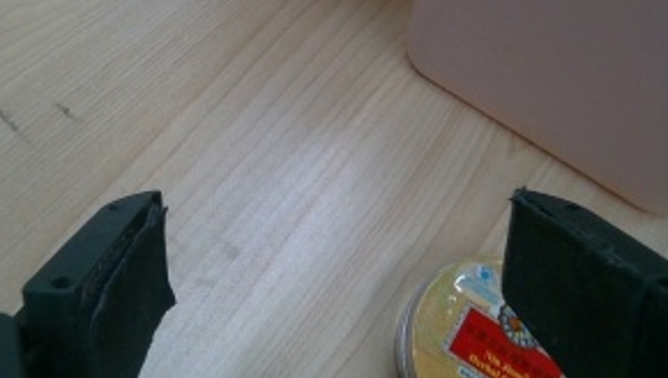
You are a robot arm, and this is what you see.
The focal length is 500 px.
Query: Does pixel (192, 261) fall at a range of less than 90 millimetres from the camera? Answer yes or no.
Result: No
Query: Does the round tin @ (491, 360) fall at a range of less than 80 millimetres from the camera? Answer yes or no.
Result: No
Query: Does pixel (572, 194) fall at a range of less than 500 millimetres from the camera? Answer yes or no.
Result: Yes
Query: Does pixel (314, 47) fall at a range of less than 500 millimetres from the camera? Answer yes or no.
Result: Yes
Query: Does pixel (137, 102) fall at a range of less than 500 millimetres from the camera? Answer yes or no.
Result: Yes
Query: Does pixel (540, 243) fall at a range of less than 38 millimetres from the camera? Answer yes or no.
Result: No
